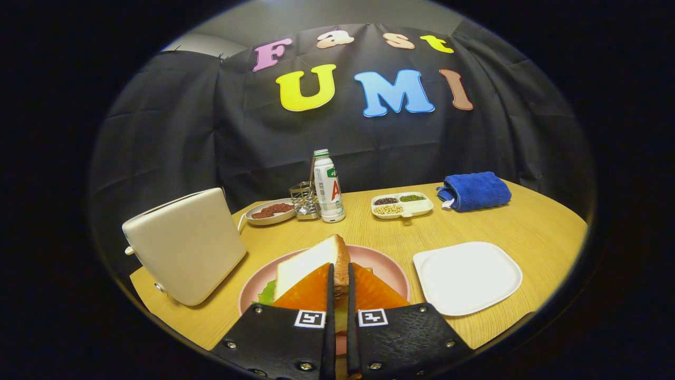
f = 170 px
- Find a pink plate. Give the pixel, then the depth in millimetres. Format: JSON
- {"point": [385, 266], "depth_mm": 215}
- From where the camera stands, is the point at column 279, row 112 or the point at column 467, row 236 closer? Format: JSON
- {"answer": "point at column 467, row 236"}
